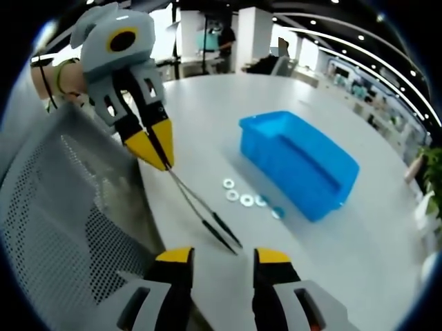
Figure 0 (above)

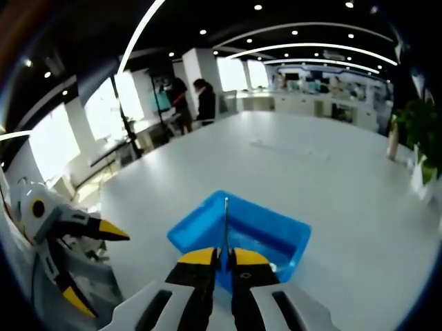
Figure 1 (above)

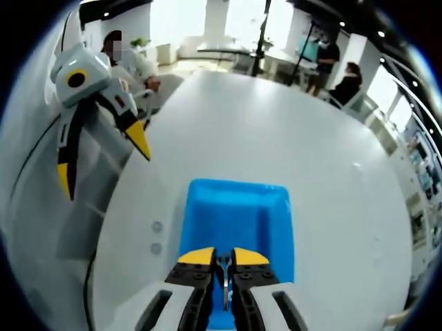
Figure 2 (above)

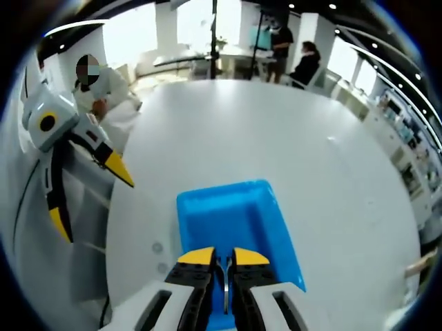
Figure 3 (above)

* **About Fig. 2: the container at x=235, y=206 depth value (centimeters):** 20.7
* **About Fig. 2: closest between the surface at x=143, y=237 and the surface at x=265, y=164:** surface at x=143, y=237
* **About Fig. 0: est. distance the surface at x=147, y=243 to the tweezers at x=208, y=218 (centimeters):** 7.7
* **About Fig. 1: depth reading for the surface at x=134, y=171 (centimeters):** 55.3
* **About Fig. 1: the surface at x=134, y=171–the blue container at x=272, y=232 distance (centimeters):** 58.7
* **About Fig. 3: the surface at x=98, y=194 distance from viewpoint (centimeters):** 20.7
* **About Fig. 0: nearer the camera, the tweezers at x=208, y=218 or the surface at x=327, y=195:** surface at x=327, y=195
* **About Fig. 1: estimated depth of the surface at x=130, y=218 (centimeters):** 31.2
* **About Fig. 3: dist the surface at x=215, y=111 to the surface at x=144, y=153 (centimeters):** 22.7
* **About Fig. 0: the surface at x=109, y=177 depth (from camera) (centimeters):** 15.8
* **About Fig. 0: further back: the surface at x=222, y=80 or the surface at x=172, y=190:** surface at x=222, y=80
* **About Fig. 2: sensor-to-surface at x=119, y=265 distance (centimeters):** 14.3
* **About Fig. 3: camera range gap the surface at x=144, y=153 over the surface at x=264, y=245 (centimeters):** 9.4
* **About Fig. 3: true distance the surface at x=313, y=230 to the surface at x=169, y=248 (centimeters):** 23.6
